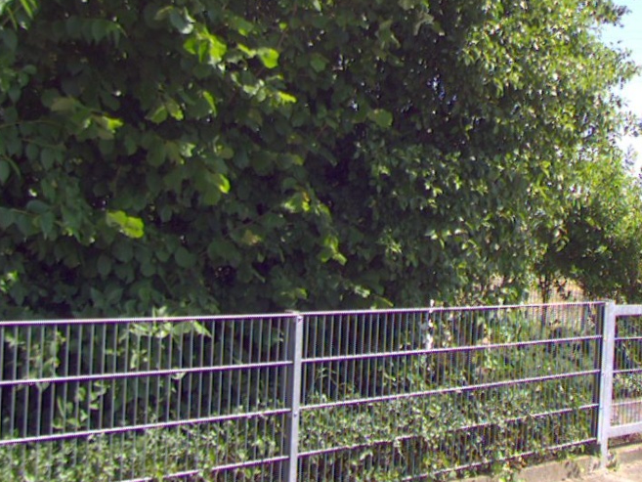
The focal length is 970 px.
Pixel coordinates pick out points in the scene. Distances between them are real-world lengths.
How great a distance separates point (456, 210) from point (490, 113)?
503mm

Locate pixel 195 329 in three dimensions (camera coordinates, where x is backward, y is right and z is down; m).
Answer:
(-4.95, -0.64, 0.44)

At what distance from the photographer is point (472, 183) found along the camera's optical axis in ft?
16.4

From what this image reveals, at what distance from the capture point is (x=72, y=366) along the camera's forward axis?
13.7 feet

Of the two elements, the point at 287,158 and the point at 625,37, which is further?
the point at 625,37

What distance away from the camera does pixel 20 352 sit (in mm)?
3804

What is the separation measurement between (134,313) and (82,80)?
96 centimetres

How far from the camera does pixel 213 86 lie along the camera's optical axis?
410cm

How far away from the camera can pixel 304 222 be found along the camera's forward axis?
4.94m

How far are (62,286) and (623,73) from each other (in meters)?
3.44

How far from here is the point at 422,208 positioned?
16.6ft

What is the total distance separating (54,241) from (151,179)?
482 millimetres

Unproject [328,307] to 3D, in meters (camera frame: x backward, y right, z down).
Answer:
(-5.25, 0.04, 0.35)

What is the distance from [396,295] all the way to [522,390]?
1959mm

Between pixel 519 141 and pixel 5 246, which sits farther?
pixel 519 141

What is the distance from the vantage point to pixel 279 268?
16.3ft

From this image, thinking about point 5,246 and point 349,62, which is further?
point 349,62

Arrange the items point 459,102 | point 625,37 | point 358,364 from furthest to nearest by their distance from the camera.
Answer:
point 625,37
point 358,364
point 459,102

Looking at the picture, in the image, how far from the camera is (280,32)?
4.50 metres

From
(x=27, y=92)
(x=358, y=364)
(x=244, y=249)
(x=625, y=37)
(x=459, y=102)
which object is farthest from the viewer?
(x=625, y=37)

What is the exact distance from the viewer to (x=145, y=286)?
4.31m

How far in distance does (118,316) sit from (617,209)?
5.56 meters

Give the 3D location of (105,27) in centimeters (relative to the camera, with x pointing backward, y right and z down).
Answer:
(-335, -75, -71)
